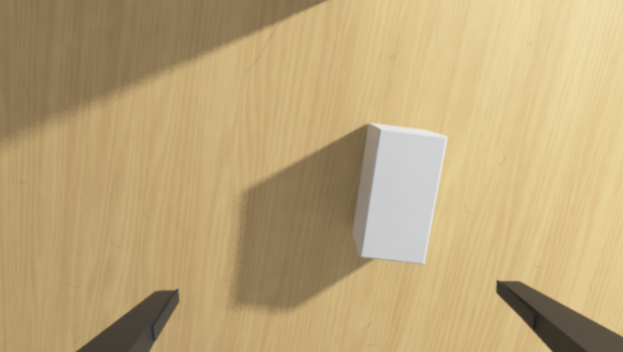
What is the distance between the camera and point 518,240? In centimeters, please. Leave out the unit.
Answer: 22.7
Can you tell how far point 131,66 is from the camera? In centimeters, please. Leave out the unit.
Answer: 20.8
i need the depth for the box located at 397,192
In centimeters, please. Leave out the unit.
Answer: 18.4
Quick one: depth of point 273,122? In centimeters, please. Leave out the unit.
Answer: 21.4
